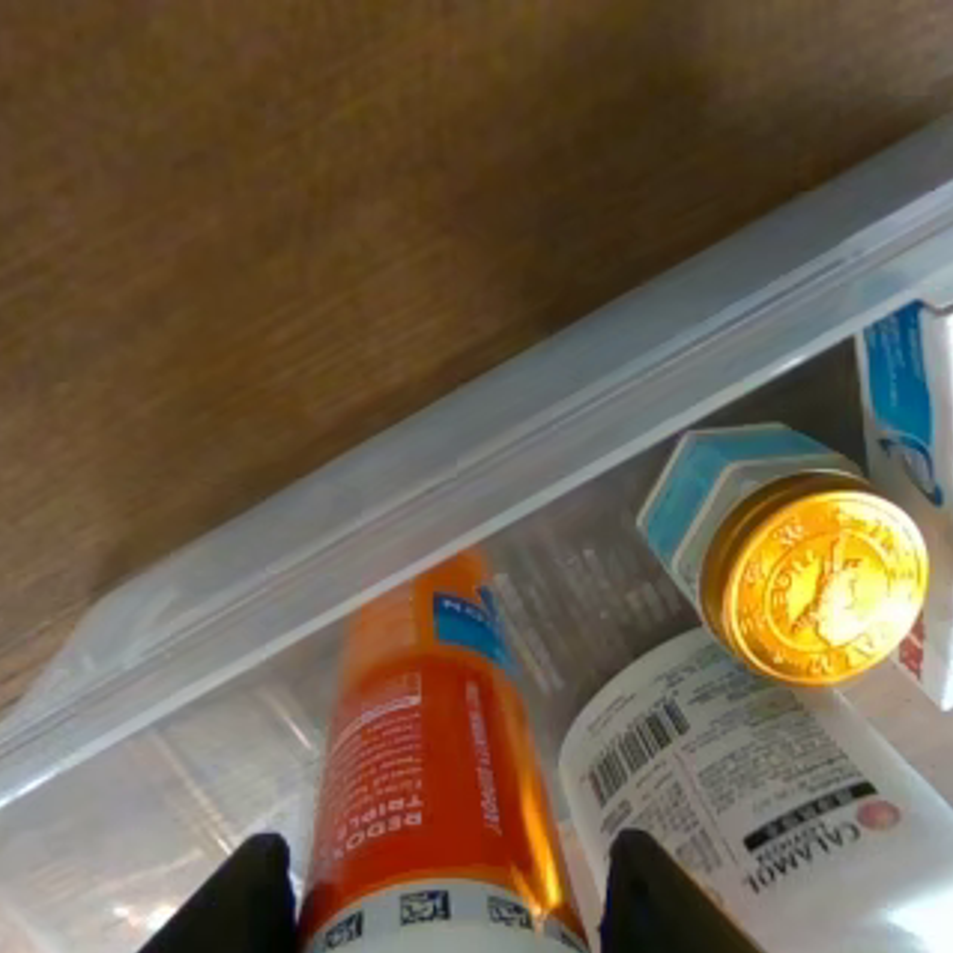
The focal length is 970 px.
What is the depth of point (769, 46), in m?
0.196
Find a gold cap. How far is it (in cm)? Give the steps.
Pixel: (820, 554)
Opposite edges: (739, 654), (889, 504)
Size in the image = √((889 − 739)² + (654 − 504)²) = 212 px
Physical size ≈ 3.7 cm
Depth = focal length × physical size ÷ size in the image = 970 × 3.7 ÷ 212 = 16.9 cm
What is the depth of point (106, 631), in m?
0.218
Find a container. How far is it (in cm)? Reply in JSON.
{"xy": [760, 778], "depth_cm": 17.3}
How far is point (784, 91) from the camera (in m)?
0.199
